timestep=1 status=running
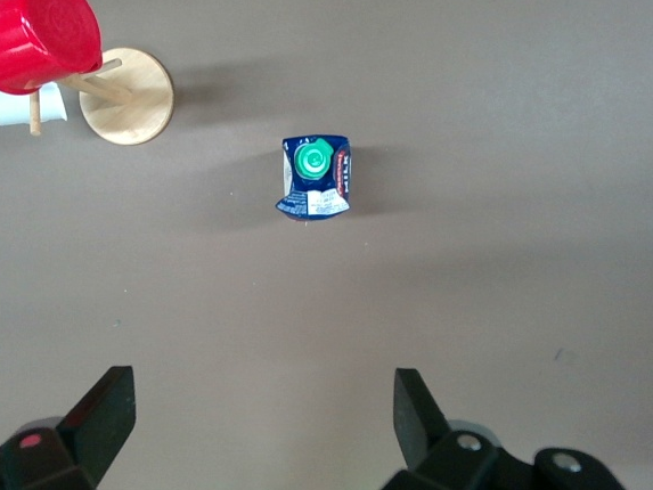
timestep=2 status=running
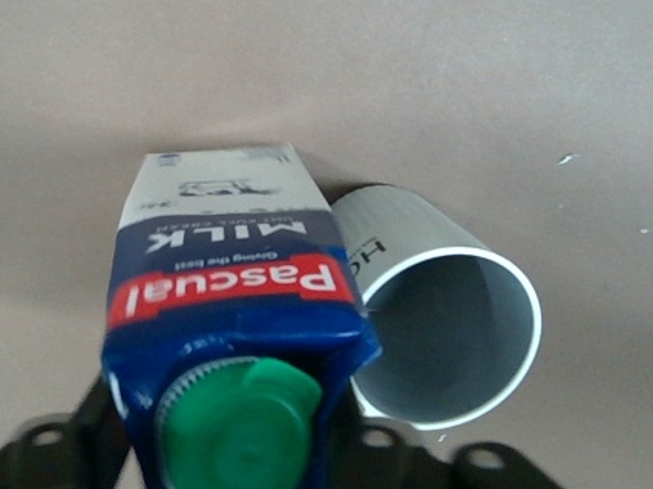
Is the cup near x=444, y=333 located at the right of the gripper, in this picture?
yes
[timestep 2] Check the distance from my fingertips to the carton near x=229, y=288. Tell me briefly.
Around 1.8 inches to the carton near x=229, y=288.
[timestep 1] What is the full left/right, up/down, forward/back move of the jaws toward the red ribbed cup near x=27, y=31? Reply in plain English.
6.3 inches to the left, 7.0 inches up and 5.3 inches forward in the hand's frame.
